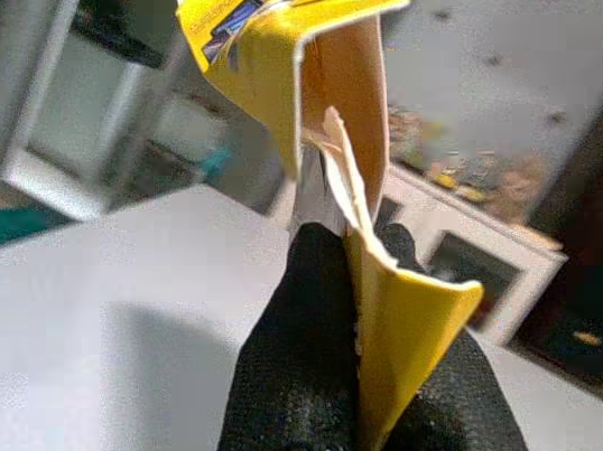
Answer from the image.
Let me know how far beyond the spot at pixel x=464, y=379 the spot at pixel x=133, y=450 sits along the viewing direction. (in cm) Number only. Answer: 19.2
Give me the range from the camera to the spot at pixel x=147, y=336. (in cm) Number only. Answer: 34.4
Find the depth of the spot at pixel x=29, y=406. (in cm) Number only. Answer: 24.9
